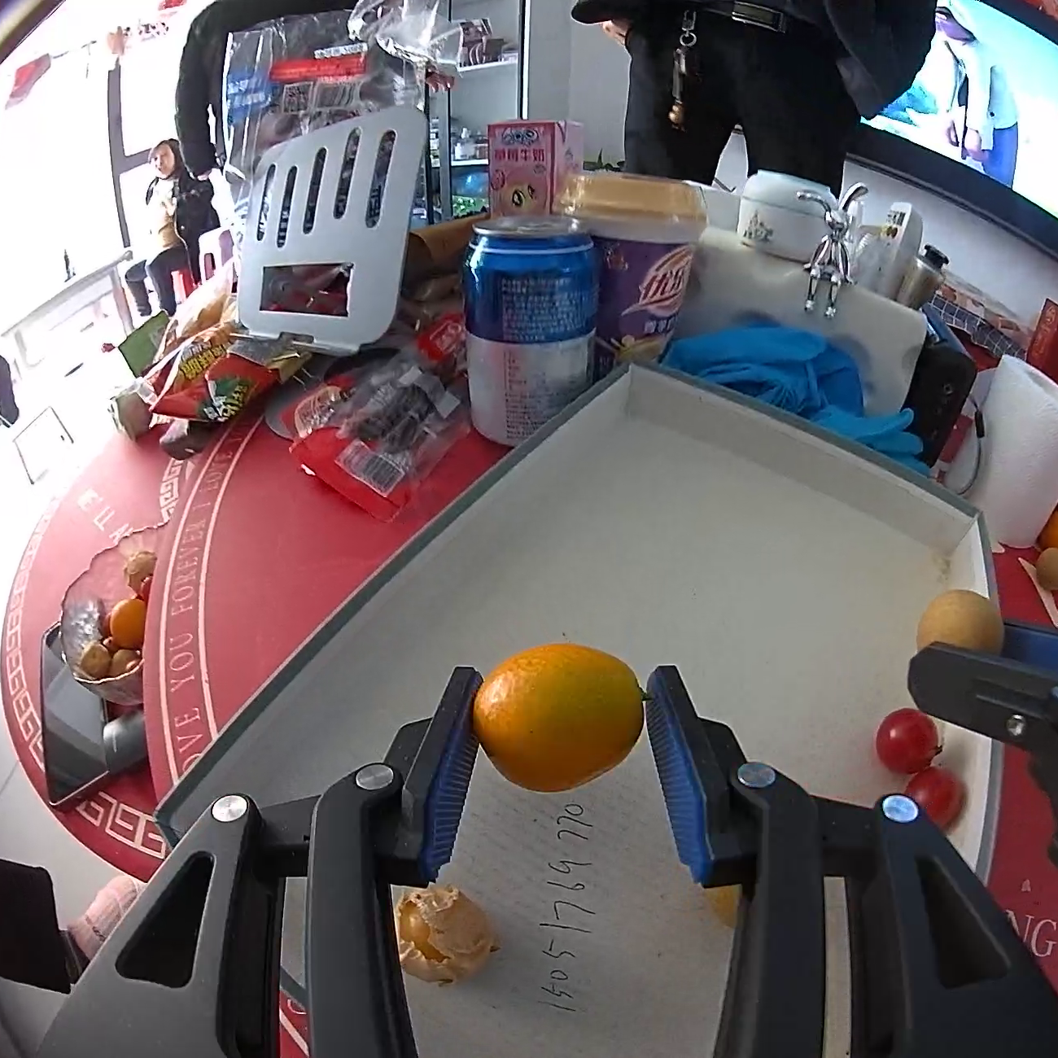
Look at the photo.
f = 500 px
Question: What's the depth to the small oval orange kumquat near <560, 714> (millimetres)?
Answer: About 94 millimetres from the camera.

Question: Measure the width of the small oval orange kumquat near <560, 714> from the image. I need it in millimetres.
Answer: I'd say 36 millimetres.

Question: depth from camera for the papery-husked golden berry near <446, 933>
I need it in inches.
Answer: Looks like 3.4 inches.

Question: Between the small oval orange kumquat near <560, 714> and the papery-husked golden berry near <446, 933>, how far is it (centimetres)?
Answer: approx 5.9 centimetres

